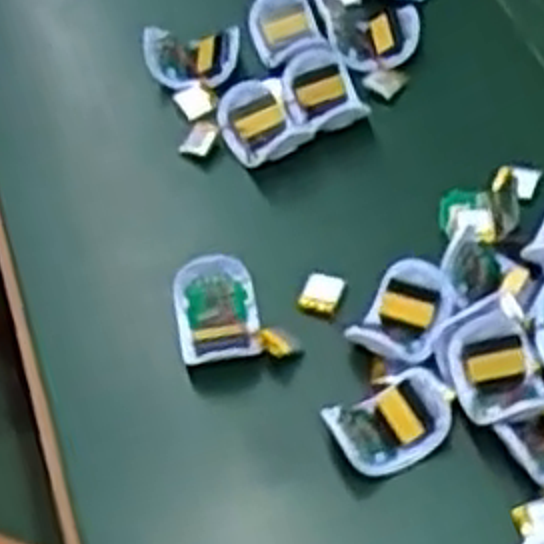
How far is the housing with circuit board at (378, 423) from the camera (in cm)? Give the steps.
Endpoints: (337, 448), (451, 395)
Actual span ≈ 4.5 cm
Span in the image = sqrt((451 - 337)^2 + (448 - 395)^2) = 126 px
Focal length ≈ 1260 px
Depth = focal length * actual span / span in the image = 1260 * 4.5 / 126 = 45.0 cm
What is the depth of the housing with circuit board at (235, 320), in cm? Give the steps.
Endpoints: (180, 350), (300, 351)
Actual span ≈ 4.6 cm
Span in the image = sqrt((300 - 180)^2 + (351 - 350)^2) = 120 px
Depth = focal length * actual span / span in the image = 1260 * 4.6 / 120 = 48.3 cm
